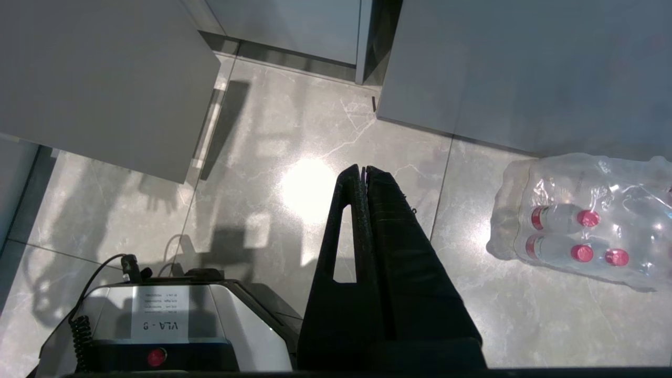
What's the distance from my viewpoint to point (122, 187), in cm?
Approximately 84.7 centimetres.
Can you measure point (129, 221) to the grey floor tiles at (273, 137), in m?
Approximately 0.418 metres.
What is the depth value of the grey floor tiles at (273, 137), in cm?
Approximately 84.2 centimetres.
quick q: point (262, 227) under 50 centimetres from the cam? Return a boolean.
False
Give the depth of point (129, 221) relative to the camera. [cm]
Approximately 83.9 centimetres.
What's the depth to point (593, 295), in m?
Approximately 0.771 metres.
